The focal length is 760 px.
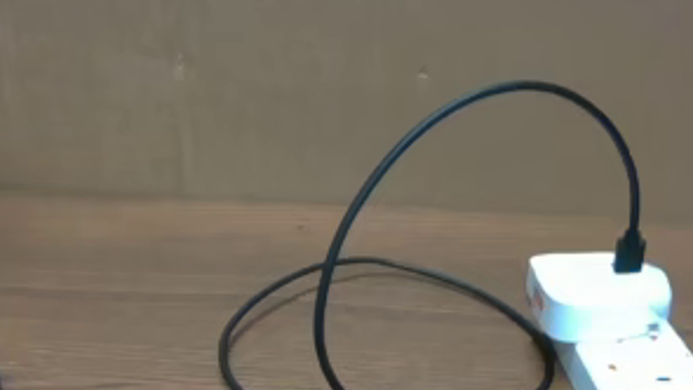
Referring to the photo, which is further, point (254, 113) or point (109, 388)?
point (254, 113)

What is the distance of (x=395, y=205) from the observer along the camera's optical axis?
24.68 inches

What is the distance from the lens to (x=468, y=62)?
0.578 metres

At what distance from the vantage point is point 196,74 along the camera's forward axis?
60.0cm

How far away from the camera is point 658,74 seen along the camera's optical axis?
1.866 ft

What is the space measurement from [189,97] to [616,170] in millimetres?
339

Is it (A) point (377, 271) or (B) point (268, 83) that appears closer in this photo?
(A) point (377, 271)

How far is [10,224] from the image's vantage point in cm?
58.8

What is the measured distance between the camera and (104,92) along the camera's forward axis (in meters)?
0.612

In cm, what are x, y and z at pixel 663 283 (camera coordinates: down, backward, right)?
(4.8, -41.6, 17.1)

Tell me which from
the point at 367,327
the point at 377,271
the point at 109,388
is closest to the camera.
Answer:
the point at 109,388

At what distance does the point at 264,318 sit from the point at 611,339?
200 mm

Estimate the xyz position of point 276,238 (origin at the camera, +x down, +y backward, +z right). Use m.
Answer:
(0.033, -0.571, -0.053)

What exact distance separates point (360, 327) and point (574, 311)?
0.416 ft

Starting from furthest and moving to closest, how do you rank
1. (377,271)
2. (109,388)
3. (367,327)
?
(377,271) → (367,327) → (109,388)

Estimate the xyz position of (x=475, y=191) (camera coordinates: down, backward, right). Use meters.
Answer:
(-0.002, -0.617, 0.103)

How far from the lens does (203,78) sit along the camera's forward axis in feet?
1.971

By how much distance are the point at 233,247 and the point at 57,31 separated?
224mm

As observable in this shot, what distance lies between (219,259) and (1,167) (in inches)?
9.62

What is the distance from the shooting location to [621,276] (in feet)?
1.382

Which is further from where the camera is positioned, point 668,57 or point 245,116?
point 245,116

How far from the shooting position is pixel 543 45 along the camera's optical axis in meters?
0.568

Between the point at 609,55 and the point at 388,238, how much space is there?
0.209 meters
